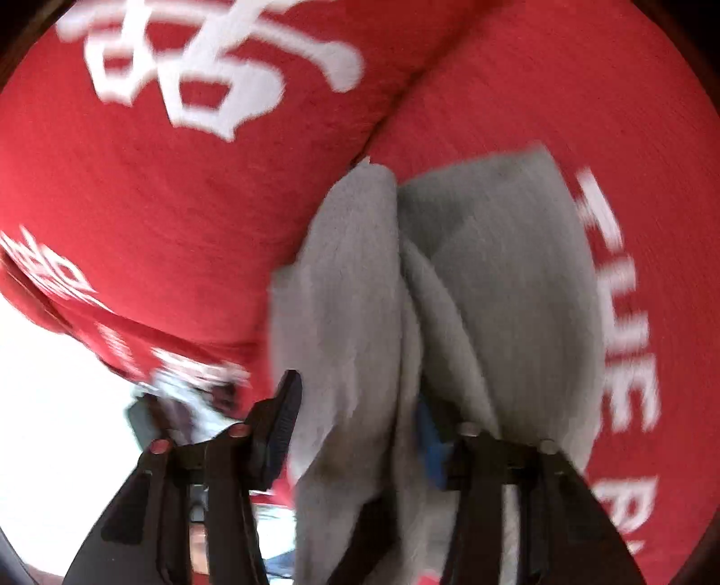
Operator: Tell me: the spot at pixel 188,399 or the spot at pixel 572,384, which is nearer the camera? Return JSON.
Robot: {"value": "spot at pixel 572,384"}
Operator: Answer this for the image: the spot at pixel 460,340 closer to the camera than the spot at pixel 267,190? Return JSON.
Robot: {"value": true}
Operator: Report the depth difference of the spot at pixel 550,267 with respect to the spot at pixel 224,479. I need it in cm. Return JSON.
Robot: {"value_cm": 3.1}
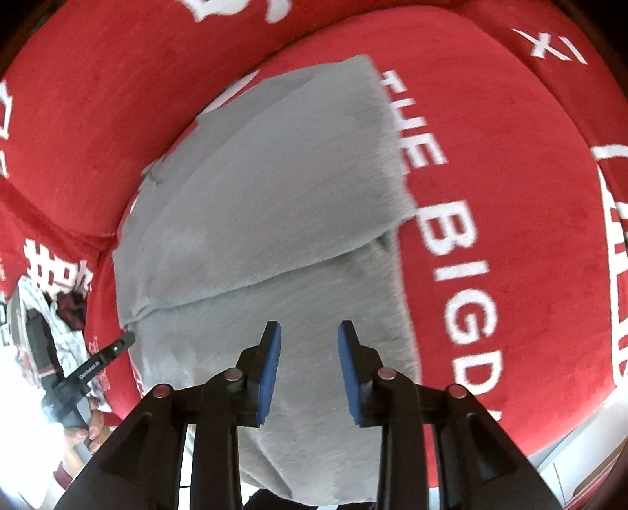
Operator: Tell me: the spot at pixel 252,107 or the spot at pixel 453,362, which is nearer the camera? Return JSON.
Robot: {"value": "spot at pixel 453,362"}
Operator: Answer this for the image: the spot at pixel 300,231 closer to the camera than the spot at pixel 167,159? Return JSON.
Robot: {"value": true}
